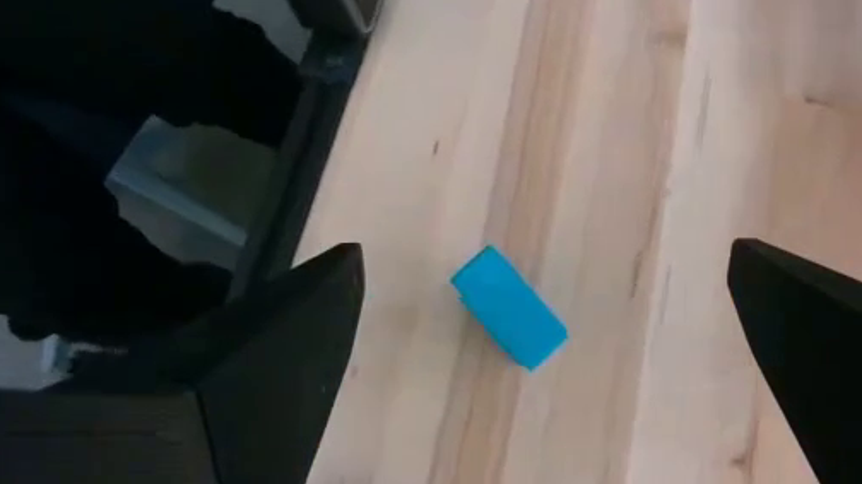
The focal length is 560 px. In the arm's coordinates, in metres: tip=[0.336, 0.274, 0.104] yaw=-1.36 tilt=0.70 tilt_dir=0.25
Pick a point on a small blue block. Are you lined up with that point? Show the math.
Small blue block: at (507, 306)
Where the gripper would land, going straight down: (552, 308)
Error right in the picture ≈ -0.013 m
Error up in the picture ≈ 0.000 m
Picture right, in the arm's axes = (cos(yaw), sin(yaw)) = (cos(-1.36), sin(-1.36)) = (0.209, -0.978)
Picture up, in the arm's axes = (-sin(yaw), cos(yaw)) = (0.978, 0.209)
Move = error right × picture right + error up × picture up = -0.013 × (0.209, -0.978) + 0.000 × (0.978, 0.209) = (-0.003, 0.013) m
Goal = tip + move = (0.336, 0.274) + (-0.003, 0.013) = (0.333, 0.287) m
Distance to move = √((-0.003)² + 0.013²) = 0.013 m
Lined up (within 0.02 m)? 0.013 < 0.02, so yes
